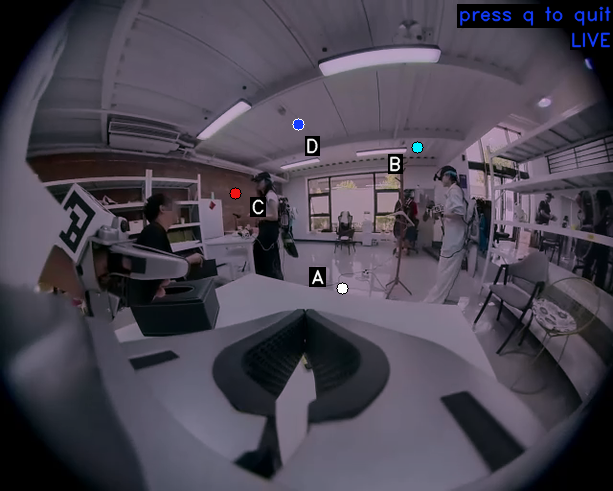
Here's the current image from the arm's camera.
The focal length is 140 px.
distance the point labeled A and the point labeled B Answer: 4.15 m
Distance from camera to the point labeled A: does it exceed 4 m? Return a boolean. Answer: false
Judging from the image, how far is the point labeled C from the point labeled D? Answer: 2.64 m
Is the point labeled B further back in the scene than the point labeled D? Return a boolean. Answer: true
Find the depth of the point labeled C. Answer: 3.92 m
